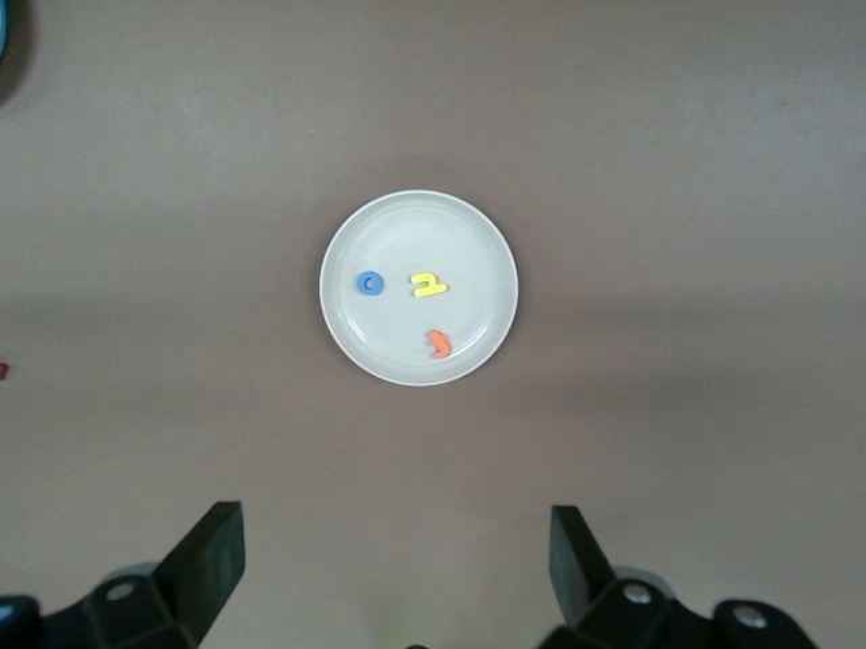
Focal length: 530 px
(1) Estimate how far from the lens the beige plate at 406,237 is. Answer in inches.
Solution: 20.9
